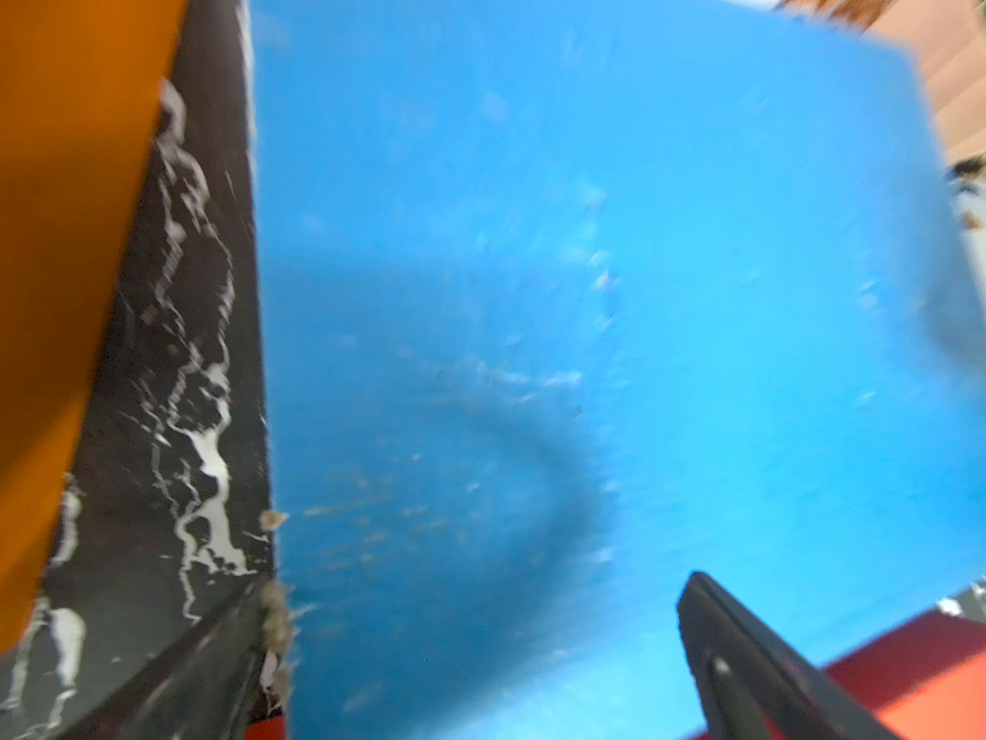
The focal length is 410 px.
Does pointing the jaws straight at the blue box near <606, 287> require an upward or a downward shift in the gripper camera image? Use a full sentence.
To be aimed dead at the blue box near <606, 287>, I should move in my camera view up.
The gripper must shift which way to line up with the blue box near <606, 287>, left or right? Use a full sentence.
To reach the blue box near <606, 287>, the hand has to go right.
